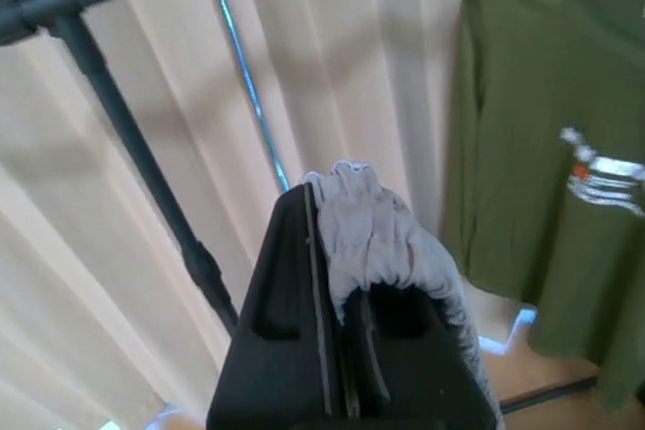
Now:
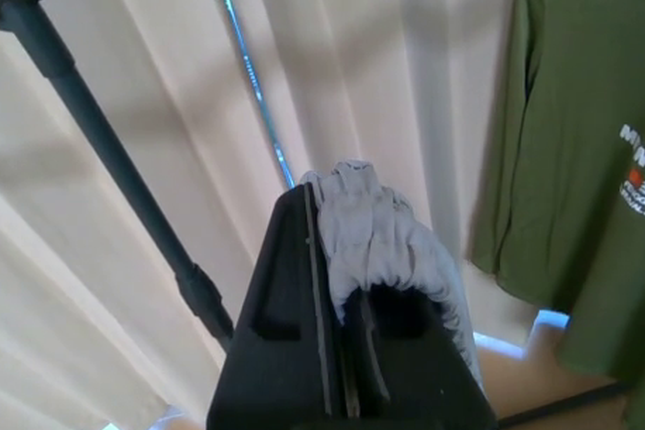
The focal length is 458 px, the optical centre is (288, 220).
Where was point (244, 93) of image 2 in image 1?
[242, 99]
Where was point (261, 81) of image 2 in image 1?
[257, 88]
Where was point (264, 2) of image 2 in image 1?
[260, 18]
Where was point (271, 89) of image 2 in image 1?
[266, 96]
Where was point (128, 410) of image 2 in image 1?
[128, 407]
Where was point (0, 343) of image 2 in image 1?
[10, 334]
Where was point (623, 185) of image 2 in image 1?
[569, 179]
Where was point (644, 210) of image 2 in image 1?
[591, 199]
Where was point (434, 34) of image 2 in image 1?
[410, 48]
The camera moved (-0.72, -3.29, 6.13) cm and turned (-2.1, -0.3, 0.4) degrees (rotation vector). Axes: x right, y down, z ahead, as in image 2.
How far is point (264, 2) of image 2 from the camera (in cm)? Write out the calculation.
Same point in image 1: (260, 18)
Lens distortion: small
With the camera's turn undone = (260, 18) rotated by (2.1, 0.3, -0.4) degrees = (260, -2)
Disparity in x = 260 - 264 = -4 px, too small to triangulate
Depth by eye ≈ 46.9 cm
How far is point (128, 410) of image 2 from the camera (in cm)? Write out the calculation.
Same point in image 1: (128, 407)
Lens distortion: small
With the camera's turn undone = (128, 407) rotated by (2.1, 0.3, -0.4) degrees = (134, 388)
Disparity in y = 388 - 410 = -22 px
Pixels from centre = 388 - 220 = 168 px
Depth = (focal length · move down - pixels from centre · move ahead) / disparity = (458 · (-3.29) - 168 · 6.13) / (-22) = (-1506.82 - 1029.84) / (-22) = -2536.66 / (-22) = 115.3 cm
